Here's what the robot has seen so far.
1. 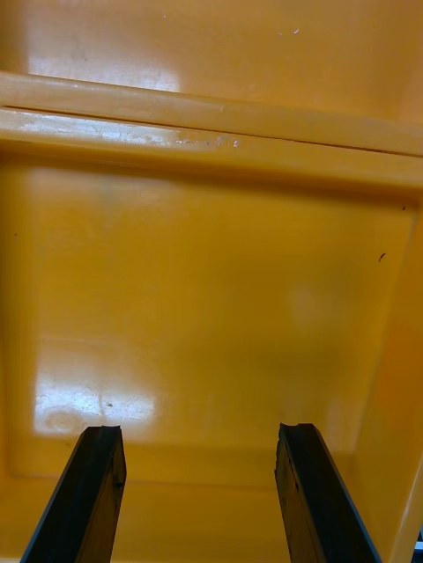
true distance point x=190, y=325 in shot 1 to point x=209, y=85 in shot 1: 7 inches.
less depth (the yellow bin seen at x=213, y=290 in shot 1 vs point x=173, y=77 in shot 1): Point x=173, y=77 in shot 1.
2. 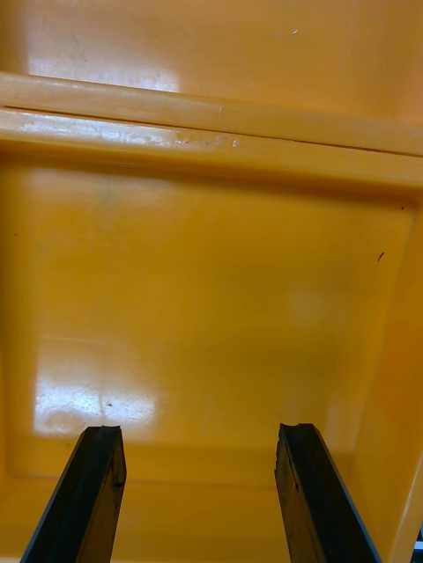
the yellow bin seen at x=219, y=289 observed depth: 10 inches.
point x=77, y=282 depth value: 10 inches.
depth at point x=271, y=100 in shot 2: 9 inches.
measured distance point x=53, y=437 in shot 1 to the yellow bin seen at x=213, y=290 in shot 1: 7 inches.
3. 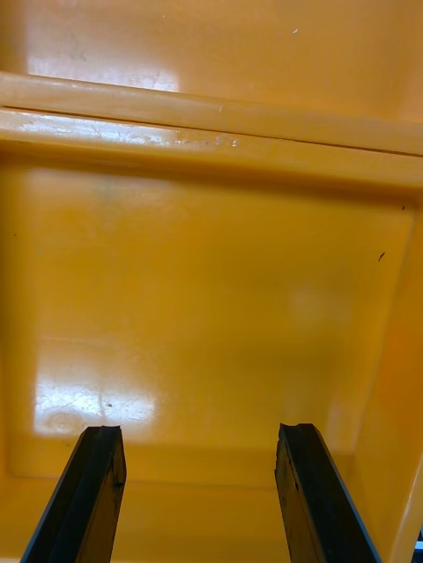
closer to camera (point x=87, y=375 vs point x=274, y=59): Point x=274, y=59.
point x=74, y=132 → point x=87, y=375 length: 7 inches.
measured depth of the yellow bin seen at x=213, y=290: 10 inches.
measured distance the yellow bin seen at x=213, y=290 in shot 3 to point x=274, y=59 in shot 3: 6 inches.
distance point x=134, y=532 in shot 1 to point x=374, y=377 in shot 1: 9 inches.
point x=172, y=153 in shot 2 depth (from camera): 7 inches.
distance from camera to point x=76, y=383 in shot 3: 11 inches.
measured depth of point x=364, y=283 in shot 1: 10 inches.
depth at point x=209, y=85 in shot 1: 9 inches.
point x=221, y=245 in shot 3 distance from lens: 10 inches.
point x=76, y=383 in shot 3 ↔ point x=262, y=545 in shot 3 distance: 8 inches.
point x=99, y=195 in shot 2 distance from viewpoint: 9 inches.
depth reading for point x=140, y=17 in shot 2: 8 inches.
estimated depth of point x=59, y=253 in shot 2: 10 inches.
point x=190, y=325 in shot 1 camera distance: 10 inches.
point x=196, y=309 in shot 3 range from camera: 10 inches.
